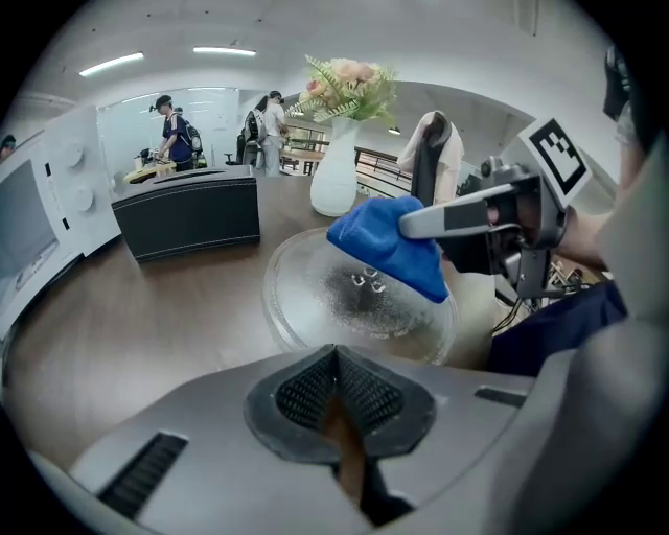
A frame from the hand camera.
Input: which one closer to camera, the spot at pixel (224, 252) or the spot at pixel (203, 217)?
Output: spot at pixel (203, 217)
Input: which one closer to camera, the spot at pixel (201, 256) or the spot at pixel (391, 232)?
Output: spot at pixel (391, 232)
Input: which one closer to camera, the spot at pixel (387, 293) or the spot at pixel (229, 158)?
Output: spot at pixel (387, 293)
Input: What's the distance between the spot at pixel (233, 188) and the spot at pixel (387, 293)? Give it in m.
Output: 0.236
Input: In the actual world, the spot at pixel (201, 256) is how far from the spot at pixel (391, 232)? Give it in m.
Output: 0.246
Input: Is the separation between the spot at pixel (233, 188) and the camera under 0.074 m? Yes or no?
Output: no
